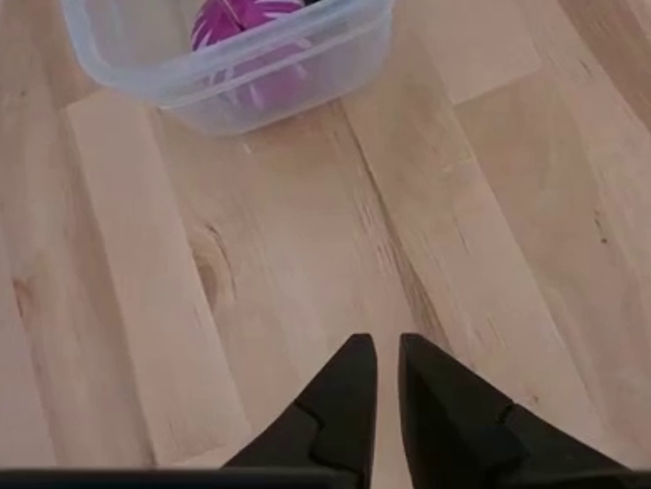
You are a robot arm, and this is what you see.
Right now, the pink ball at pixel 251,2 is 17.8 centimetres from the gripper tips.
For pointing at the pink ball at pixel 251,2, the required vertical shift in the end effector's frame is up.
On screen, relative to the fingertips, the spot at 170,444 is lower.
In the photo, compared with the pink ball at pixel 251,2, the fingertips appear lower.
